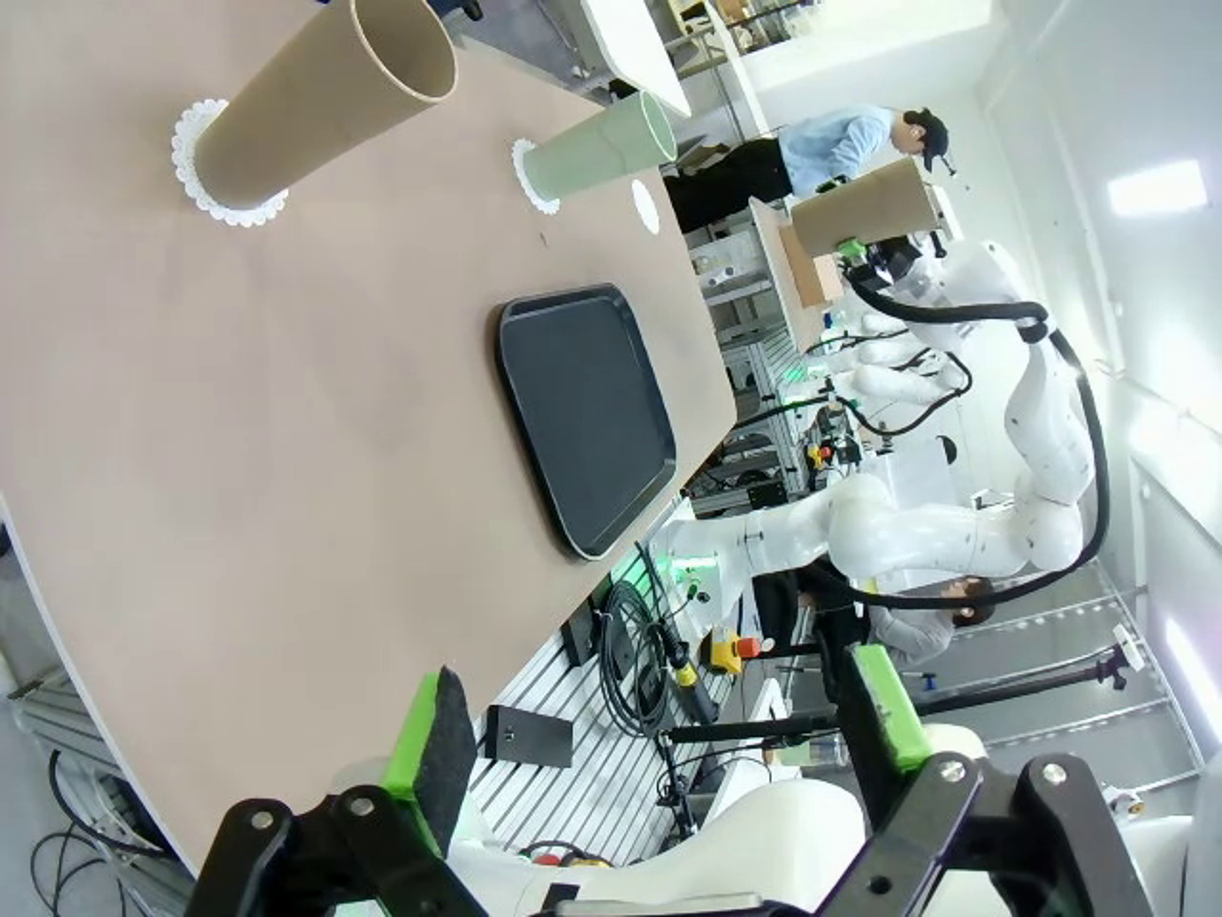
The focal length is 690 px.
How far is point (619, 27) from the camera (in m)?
1.281
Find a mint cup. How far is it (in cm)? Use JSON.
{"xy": [621, 142], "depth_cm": 67.1}
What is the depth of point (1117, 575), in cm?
399.3
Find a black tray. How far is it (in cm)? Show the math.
Location: (569, 348)
Edge pixels: (550, 295), (629, 524)
Apparent span = √((629 - 550)² + (524 - 295)²) = 242 px
Physical span ≈ 26.3 cm
Distance from the camera = focal length × physical span / apparent span = 690 × 26.3 / 242 = 75.0 cm
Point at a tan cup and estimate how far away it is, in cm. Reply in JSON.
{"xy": [367, 65], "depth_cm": 27.7}
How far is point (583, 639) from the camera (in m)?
0.890
